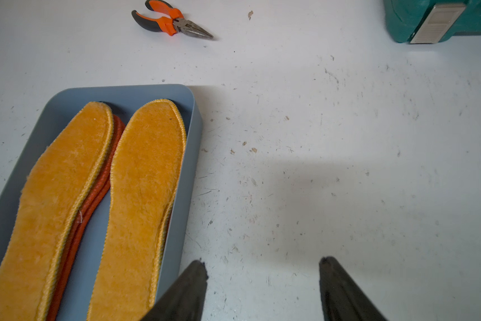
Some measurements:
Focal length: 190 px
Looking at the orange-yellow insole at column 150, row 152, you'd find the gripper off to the right in this shot.
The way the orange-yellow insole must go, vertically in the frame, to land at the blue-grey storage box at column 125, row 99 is up.
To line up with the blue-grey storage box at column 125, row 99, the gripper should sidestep left.
